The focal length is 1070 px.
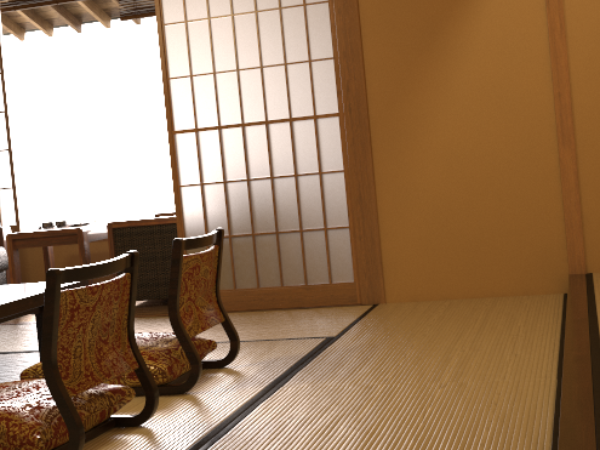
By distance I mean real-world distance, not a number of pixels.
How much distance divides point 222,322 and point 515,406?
135cm

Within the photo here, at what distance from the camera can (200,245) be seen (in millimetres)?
3866

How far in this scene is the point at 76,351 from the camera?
2989 millimetres

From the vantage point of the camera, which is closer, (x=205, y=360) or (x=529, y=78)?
(x=205, y=360)

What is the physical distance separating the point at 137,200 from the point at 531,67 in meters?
9.53

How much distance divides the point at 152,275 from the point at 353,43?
1849 millimetres

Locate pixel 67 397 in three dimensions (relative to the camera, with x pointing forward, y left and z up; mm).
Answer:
(2886, 629, -465)

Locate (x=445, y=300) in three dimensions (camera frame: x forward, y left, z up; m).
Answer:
(5.52, -0.74, -0.38)

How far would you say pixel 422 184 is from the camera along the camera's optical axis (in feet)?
18.1

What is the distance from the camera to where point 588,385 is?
295cm

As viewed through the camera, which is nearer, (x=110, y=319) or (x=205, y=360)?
(x=110, y=319)

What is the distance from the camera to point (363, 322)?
5.04 metres

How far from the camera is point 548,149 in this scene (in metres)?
5.35

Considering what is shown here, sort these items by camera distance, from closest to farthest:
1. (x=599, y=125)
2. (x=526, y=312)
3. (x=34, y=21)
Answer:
(x=526, y=312), (x=599, y=125), (x=34, y=21)

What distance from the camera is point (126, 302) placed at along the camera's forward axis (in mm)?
3271

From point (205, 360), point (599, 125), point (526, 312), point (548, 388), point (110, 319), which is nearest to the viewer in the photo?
point (110, 319)

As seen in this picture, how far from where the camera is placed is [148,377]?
10.8ft

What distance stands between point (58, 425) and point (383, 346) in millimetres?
1690

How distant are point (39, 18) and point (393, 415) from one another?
715cm

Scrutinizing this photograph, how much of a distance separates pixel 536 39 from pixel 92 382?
3195 millimetres

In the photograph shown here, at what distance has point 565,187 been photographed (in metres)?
5.33

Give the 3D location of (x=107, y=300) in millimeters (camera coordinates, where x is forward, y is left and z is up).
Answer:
(3104, 560, -218)
